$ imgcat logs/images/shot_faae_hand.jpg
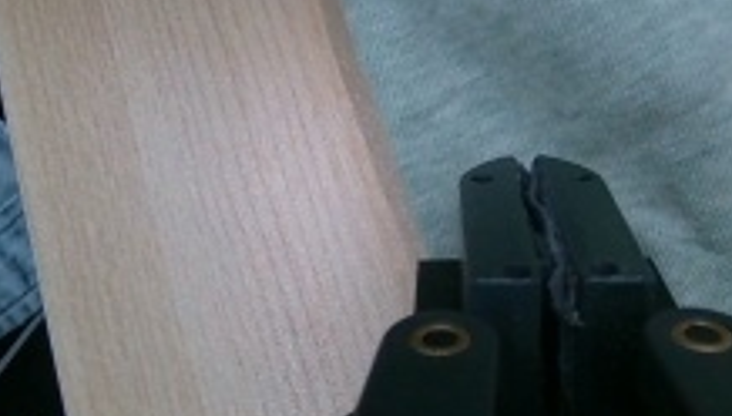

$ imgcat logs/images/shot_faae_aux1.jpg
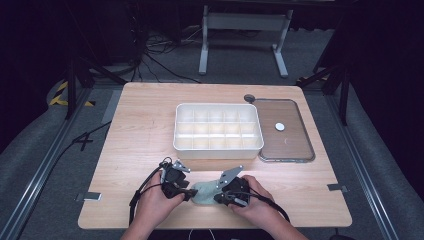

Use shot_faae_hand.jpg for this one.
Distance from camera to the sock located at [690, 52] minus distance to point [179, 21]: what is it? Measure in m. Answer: -0.03 m
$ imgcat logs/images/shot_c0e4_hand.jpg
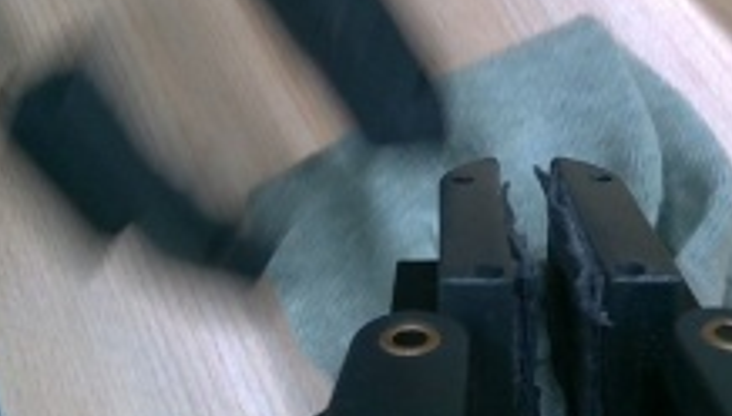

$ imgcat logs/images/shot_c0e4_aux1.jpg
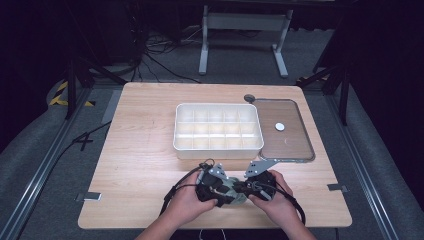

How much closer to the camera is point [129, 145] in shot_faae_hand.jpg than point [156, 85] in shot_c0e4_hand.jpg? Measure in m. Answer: 0.06 m
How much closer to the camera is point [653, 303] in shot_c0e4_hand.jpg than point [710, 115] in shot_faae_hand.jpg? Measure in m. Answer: 0.04 m
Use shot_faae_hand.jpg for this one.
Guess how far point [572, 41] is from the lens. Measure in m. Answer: 0.10 m
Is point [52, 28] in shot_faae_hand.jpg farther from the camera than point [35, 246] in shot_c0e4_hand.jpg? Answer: nope
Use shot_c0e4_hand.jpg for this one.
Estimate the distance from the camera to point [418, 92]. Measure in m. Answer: 0.11 m
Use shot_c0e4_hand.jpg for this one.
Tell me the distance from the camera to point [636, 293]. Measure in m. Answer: 0.06 m
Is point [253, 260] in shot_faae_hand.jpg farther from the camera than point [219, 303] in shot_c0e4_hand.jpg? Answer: nope
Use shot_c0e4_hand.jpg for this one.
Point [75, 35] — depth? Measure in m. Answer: 0.20 m
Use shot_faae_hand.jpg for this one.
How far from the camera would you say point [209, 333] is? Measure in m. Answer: 0.12 m
